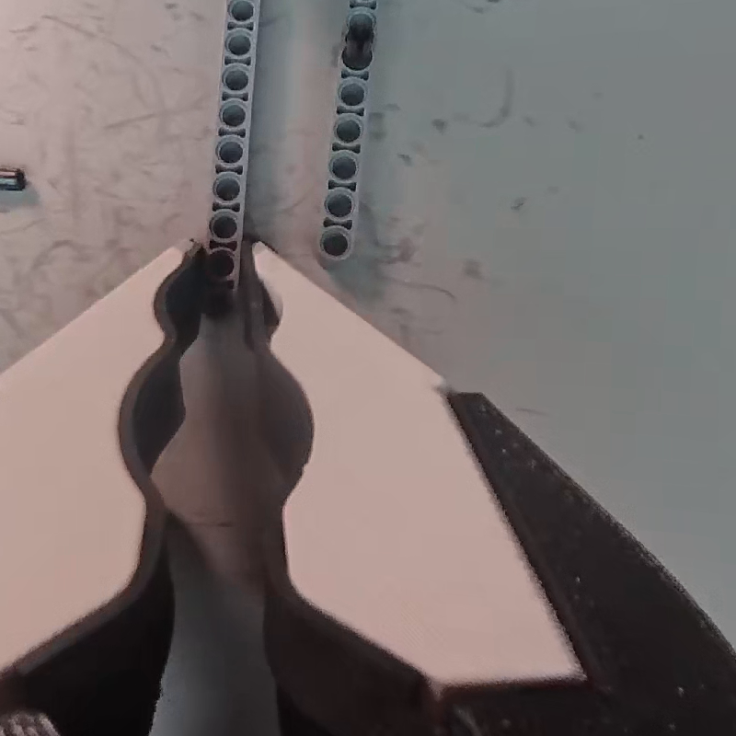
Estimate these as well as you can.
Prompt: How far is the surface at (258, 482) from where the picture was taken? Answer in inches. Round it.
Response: I'd say 6 inches.

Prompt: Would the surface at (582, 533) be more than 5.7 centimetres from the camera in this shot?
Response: yes

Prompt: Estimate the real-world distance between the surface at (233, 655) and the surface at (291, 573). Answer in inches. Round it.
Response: Estimated: 3 inches.

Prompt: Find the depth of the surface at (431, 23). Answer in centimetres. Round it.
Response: Its depth is about 16 centimetres.

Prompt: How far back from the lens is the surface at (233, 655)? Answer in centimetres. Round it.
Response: Around 14 centimetres.

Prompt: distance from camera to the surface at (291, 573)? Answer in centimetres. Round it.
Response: About 7 centimetres.

